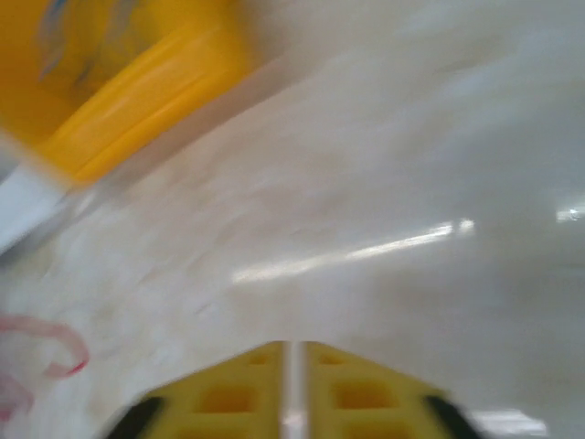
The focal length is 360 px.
What depth does the camera see pixel (237,121) at in mm? Return JSON.
=> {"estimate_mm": 172}
Depth estimate for pixel (410,144), please. (in mm) Return JSON.
=> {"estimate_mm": 134}
Of pixel (515,114) and pixel (40,349), which sits deeper in the scene? Return JSON.
=> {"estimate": "pixel (40,349)"}
Report the depth value at pixel (483,156). (in mm) Return JSON.
=> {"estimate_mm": 122}
camera to pixel (465,164) distance pls
(in mm) Return JSON.
=> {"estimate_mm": 125}
Depth estimate for pixel (181,184), please. (in mm) Return JSON.
=> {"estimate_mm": 192}
